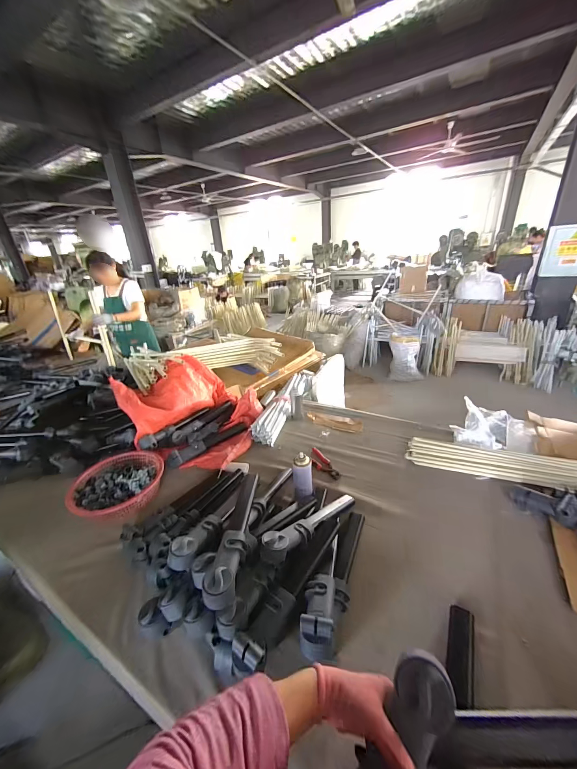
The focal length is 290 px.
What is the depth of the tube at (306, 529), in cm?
84.1
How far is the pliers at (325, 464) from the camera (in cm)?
115.2
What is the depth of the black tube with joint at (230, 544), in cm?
75.5
